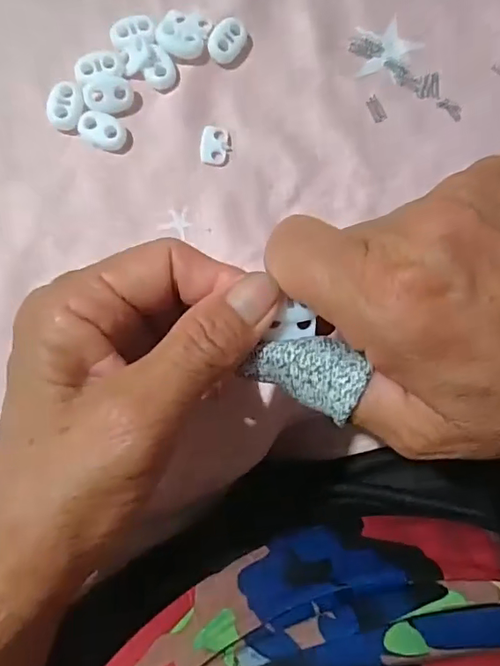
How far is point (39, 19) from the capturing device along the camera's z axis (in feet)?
0.78

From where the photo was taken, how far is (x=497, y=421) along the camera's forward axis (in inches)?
5.49

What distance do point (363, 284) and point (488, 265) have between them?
1.23 inches

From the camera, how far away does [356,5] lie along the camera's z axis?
25.4 cm

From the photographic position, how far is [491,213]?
5.29 inches

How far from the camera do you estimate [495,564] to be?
212 mm

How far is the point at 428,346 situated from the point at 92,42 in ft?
0.70

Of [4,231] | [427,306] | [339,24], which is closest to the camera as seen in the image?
[427,306]

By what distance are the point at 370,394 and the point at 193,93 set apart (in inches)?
6.73

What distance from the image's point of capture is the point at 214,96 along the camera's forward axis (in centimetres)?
24.1

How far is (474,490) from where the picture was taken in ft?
0.88

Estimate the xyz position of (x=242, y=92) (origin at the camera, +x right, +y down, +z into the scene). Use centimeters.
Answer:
(-0.4, -11.6, 24.3)

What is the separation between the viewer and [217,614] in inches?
7.70

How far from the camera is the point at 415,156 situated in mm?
248

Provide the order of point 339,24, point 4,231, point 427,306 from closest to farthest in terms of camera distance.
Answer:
point 427,306 → point 4,231 → point 339,24

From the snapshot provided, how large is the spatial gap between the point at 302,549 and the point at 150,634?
69 millimetres

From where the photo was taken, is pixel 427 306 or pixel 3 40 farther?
pixel 3 40

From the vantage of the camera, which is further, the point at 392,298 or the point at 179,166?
the point at 179,166

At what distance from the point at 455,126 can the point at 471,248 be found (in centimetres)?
15.5

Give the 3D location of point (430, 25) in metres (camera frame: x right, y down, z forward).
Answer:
(0.092, -0.156, 0.257)

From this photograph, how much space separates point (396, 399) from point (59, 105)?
0.20 m

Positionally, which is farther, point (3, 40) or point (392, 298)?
point (3, 40)

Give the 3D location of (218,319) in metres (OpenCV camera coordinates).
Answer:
(-0.009, -0.004, 0.150)
